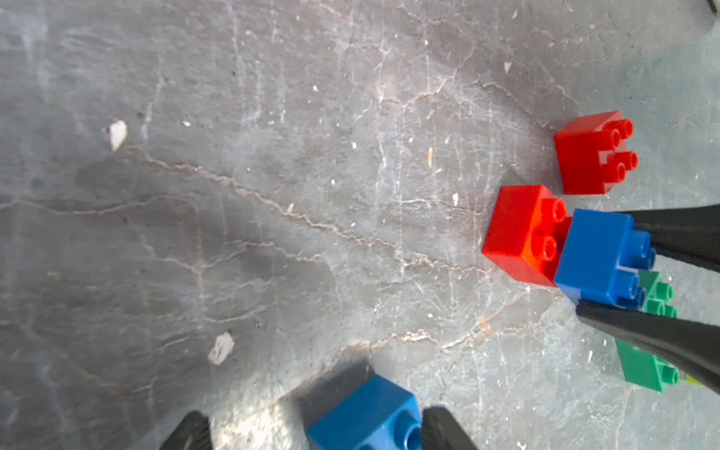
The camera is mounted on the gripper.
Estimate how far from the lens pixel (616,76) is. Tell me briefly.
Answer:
Roughly 26 cm from the viewpoint.
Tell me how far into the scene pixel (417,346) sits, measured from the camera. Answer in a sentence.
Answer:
The depth is 16 cm.
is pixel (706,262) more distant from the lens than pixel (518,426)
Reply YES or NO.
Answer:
NO.
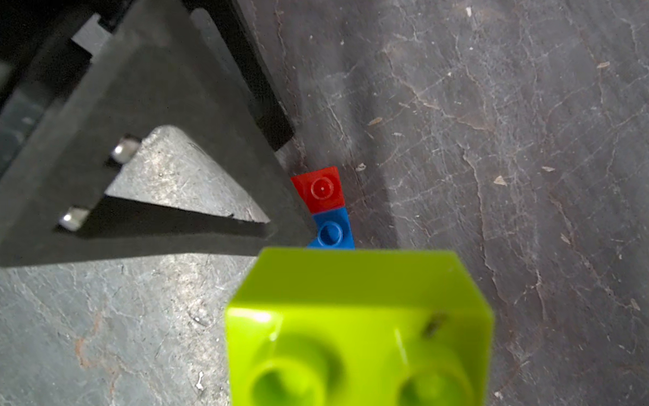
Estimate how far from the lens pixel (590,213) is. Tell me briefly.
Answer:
Roughly 17 cm from the viewpoint.
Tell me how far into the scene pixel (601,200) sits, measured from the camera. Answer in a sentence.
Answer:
The depth is 17 cm.
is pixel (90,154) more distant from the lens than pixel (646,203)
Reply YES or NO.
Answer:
NO.
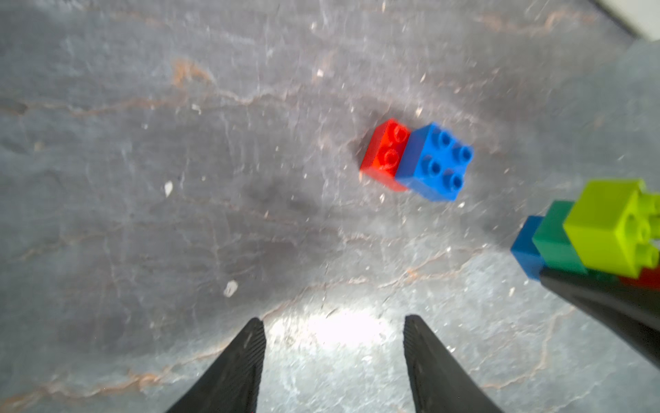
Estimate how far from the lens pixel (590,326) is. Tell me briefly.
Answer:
Roughly 23 cm from the viewpoint.
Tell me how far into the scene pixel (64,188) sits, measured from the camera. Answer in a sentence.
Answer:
The depth is 11 cm.
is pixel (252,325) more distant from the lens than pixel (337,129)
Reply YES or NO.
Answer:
NO.
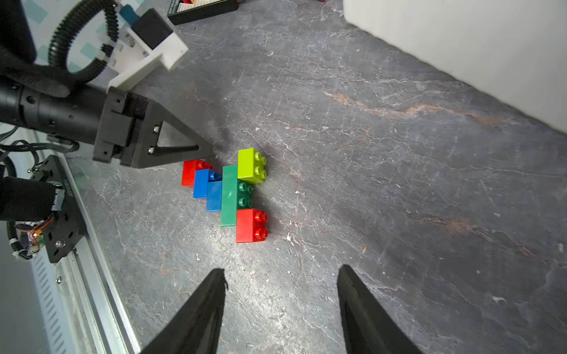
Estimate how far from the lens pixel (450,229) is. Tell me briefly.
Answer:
Roughly 18 cm from the viewpoint.
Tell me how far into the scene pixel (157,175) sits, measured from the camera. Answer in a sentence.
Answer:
The depth is 30 cm.
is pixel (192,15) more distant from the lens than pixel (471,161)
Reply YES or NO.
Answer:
YES.
